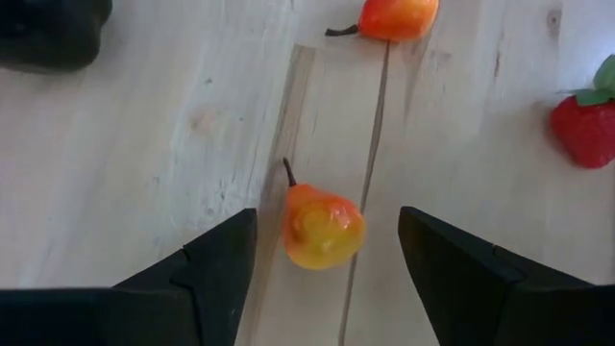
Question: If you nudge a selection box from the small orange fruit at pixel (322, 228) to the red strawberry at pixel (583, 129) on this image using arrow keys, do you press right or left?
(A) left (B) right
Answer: B

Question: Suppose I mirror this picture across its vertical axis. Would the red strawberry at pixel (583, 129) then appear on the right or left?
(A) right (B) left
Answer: B

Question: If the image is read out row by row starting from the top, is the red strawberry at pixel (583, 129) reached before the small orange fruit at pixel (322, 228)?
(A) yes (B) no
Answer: A

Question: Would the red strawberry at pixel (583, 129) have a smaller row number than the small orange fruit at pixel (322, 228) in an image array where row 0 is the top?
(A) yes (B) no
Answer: A

